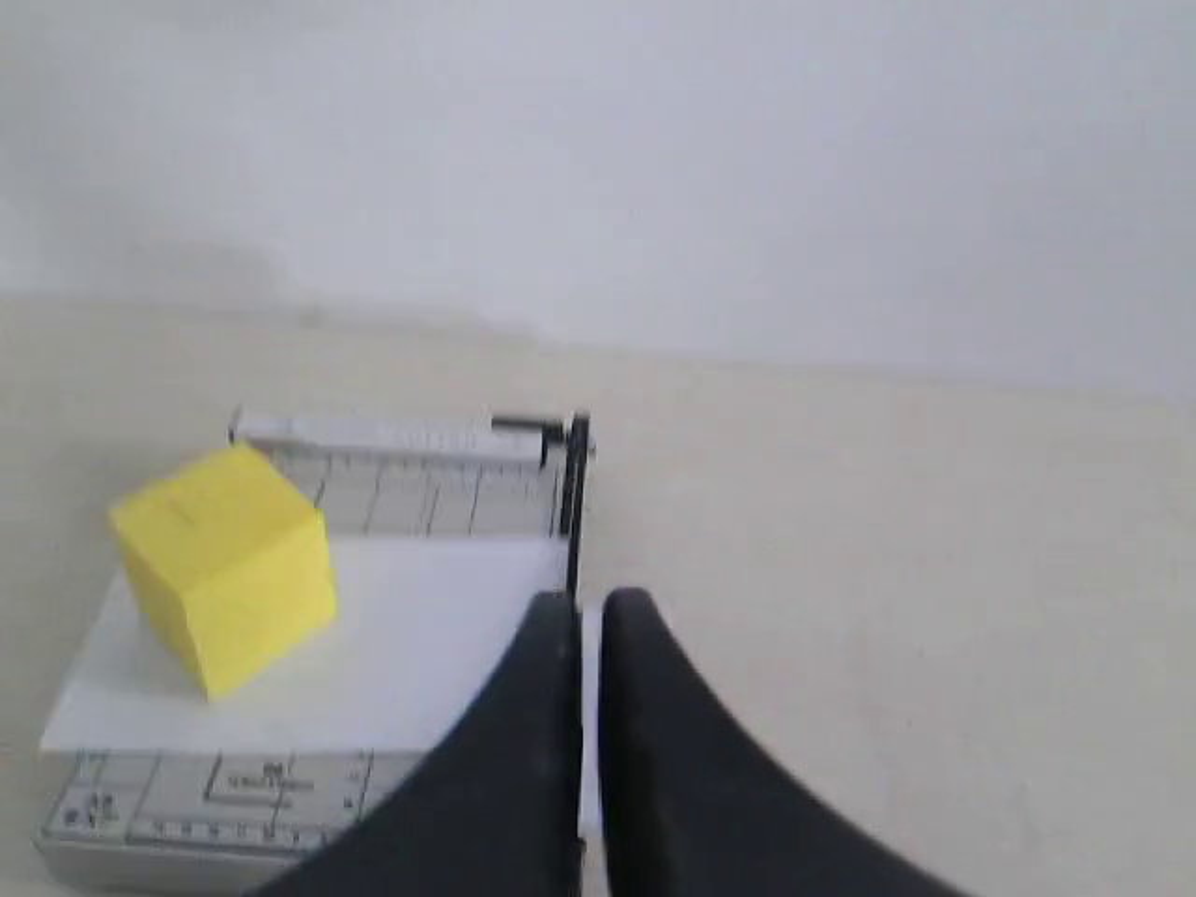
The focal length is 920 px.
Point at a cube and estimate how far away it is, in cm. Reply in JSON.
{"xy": [221, 541], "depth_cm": 36.4}
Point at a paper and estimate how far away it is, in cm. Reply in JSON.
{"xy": [387, 677], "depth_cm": 39.5}
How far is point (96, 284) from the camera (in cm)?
62.3
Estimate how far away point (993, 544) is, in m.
0.515
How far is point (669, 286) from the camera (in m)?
0.582
